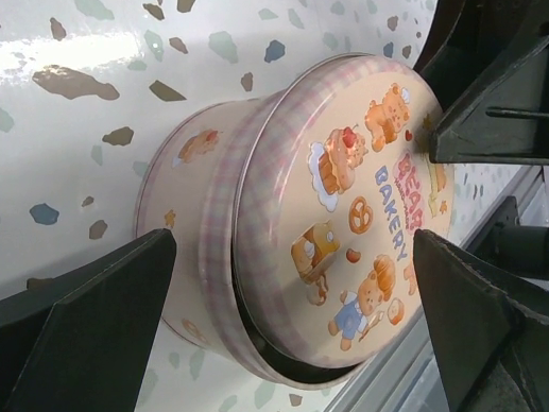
[INFO] gripper tip distance to the bear-print tin at pixel x=292, y=195: 0.02 m
[INFO] fingertip approach distance the lid: 0.02 m
[INFO] the lid left/right of gripper: right
